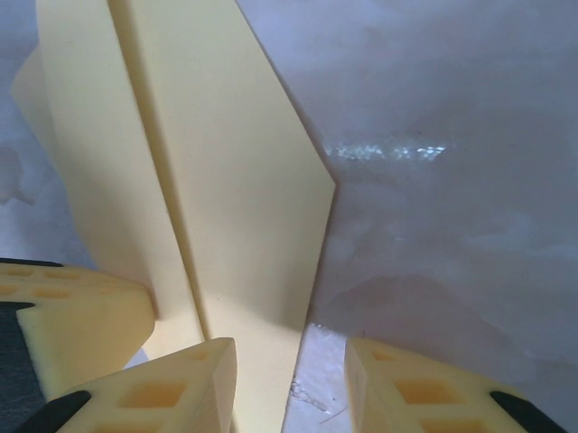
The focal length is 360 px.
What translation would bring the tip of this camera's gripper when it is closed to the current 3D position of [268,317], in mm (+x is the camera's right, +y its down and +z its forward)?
(-7, -7, 11)

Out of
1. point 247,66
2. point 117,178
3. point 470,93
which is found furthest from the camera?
point 117,178

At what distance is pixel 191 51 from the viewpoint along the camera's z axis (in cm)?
9.5

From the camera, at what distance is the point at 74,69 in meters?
0.12

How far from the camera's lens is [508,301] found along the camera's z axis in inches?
2.89

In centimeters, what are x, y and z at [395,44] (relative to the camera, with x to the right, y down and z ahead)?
(2.2, -3.6, 7.2)

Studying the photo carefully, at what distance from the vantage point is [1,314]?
8.0 centimetres

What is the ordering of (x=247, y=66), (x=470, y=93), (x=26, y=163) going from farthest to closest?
1. (x=26, y=163)
2. (x=247, y=66)
3. (x=470, y=93)

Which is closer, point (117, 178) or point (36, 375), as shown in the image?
point (36, 375)

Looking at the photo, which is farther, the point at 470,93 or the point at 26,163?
the point at 26,163

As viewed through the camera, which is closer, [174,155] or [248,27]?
[248,27]

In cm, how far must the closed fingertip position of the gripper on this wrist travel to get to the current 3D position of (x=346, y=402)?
2.3

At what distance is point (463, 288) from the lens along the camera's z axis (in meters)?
0.08

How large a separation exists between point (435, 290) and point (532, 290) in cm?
1.8

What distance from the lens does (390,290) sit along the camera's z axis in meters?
0.09

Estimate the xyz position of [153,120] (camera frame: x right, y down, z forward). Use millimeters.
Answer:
(-41, -30, 107)

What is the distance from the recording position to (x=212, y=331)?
0.382ft

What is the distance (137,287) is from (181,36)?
0.08 metres

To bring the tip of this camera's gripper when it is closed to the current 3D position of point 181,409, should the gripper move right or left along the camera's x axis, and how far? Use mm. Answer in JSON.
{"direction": "left", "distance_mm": 19}

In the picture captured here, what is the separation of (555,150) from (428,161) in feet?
0.07

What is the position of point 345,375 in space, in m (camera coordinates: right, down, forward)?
(0.015, 0.041, 0.093)

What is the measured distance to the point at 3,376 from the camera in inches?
3.00

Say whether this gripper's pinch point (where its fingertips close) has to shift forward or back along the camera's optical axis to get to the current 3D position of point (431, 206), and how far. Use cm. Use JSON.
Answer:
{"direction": "back", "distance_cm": 1.7}

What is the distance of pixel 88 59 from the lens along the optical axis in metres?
0.11
